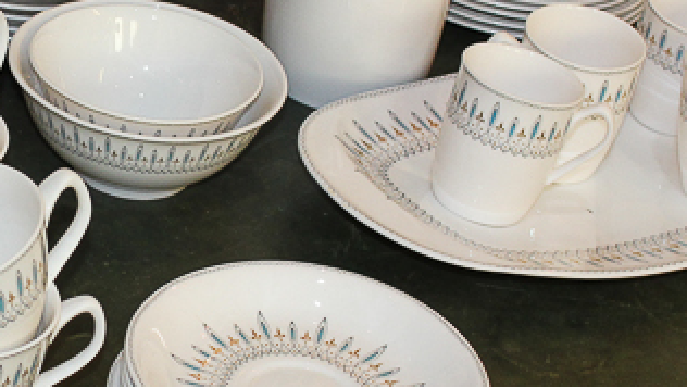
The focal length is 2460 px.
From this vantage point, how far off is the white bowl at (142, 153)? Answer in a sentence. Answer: The white bowl at (142, 153) sits about 1102 mm away.
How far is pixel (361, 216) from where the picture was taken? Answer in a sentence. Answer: It's roughly 1106 mm from the lens.
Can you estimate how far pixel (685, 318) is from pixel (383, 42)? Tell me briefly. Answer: Straight line: 199 mm.
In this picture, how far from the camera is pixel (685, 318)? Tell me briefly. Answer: About 1103 mm from the camera.
